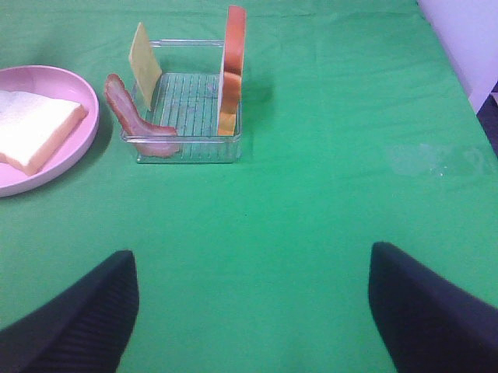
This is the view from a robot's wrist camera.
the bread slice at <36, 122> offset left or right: left 0.242 m
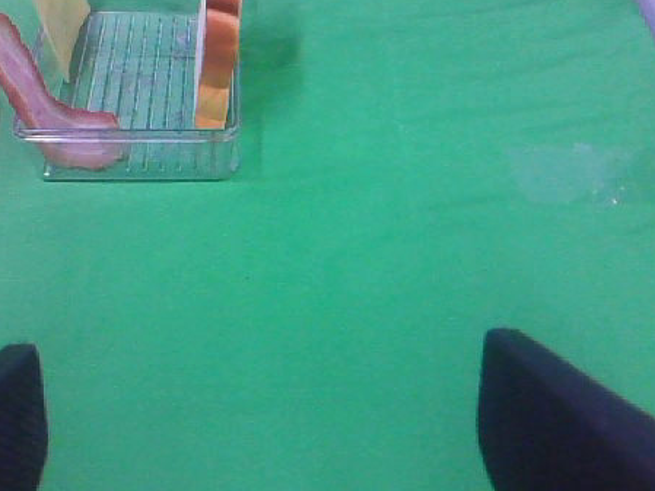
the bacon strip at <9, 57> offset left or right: left 0.134 m
